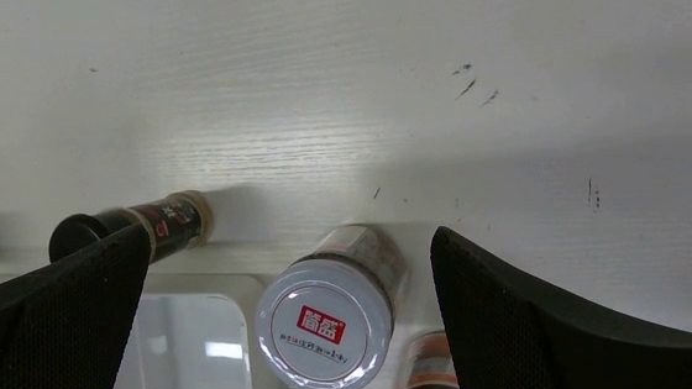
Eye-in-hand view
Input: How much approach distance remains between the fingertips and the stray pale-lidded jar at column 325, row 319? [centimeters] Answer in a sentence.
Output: Ignoring sideways offset, the stray pale-lidded jar at column 325, row 319 is ahead of the fingertips along the gripper's pointing direction by 0.7 cm.
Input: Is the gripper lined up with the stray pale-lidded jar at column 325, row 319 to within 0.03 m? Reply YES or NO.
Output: NO.
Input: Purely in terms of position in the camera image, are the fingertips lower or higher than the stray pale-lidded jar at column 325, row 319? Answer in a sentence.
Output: The fingertips are higher in the camera image.
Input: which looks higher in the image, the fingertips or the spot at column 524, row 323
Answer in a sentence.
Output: In the image, the fingertips appear higher than the spot at column 524, row 323.
